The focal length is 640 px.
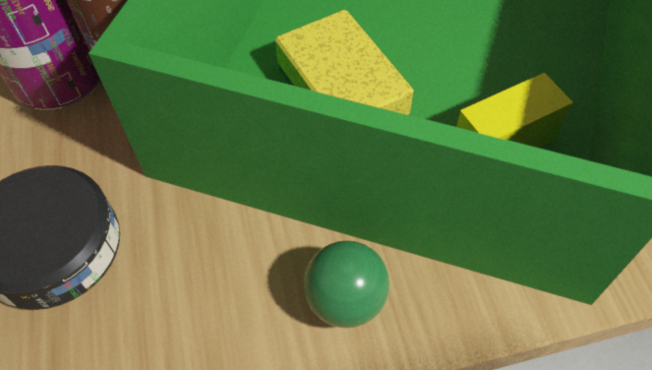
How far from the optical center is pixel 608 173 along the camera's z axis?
0.292 meters

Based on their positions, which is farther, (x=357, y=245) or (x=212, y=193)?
(x=212, y=193)

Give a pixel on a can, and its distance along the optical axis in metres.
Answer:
(39, 237), 0.375 metres

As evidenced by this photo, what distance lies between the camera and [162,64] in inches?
13.05

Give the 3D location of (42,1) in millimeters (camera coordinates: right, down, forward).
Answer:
(-175, -113, 396)

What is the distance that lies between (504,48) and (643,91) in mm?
163

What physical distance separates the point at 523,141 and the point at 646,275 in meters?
0.113

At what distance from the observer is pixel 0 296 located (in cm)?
37.2

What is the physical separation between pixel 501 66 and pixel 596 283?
193 mm

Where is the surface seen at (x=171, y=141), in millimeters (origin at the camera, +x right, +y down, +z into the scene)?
(-93, -26, 385)

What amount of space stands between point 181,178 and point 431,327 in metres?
0.186

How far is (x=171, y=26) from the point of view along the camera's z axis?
1.269ft

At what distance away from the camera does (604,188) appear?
28.9cm

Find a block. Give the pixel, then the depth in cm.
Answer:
[520, 113], 40.6 cm

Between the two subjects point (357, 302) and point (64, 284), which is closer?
point (357, 302)

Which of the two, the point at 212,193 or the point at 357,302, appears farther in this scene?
the point at 212,193

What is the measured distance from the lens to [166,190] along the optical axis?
1.418 feet

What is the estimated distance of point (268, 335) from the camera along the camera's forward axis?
37.8 centimetres

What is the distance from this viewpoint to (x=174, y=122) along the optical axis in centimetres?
36.6
